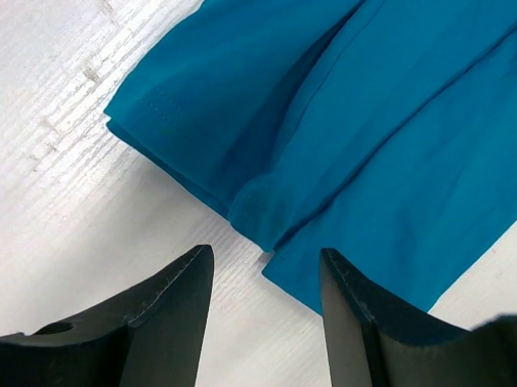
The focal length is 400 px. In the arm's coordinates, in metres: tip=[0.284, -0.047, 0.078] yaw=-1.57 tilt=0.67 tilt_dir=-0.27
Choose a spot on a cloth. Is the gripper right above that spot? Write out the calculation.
Cloth: pixel (379, 111)
Going straight down, the gripper lands at: (254, 232)
Error right in the image: about 0.067 m
Error up in the image: about 0.053 m
Image right, in the arm's axes = (cos(yaw), sin(yaw)) = (cos(-1.57), sin(-1.57)) = (0.001, -1.000)
Image up, in the arm's axes = (-sin(yaw), cos(yaw)) = (1.000, 0.001)
Move = error right * image right + error up * image up = 0.067 * (0.001, -1.000) + 0.053 * (1.000, 0.001) = (0.053, -0.067) m
New position = tip + move = (0.284, -0.047) + (0.053, -0.067) = (0.337, -0.114) m
Length of the move = sqrt(0.053^2 + (-0.067)^2) = 0.085 m
Lined up (within 0.02 m)? 0.085 >= 0.02, so no
